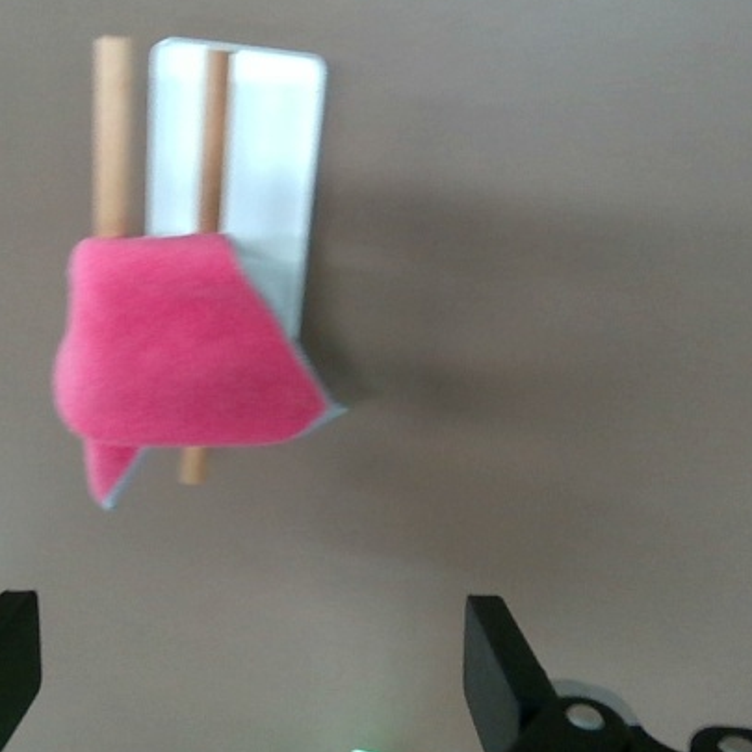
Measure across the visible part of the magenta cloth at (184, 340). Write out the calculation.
True span ≈ 12.1 cm
Endpoints: (54, 388), (268, 310)
Span in the image = √((268 - 54)² + (388 - 310)²) = 228 px
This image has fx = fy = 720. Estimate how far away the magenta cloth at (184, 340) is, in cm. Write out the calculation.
Depth = focal length · true span / span in the image = 720 · 12.1 / 228 = 38.2 cm
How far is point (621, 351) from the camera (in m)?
0.440
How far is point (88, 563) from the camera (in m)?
0.614
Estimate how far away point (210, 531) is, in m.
0.568
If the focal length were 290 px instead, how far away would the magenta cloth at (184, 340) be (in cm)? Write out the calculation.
Depth = focal length · true span / span in the image = 290 · 12.1 / 228 = 15.4 cm
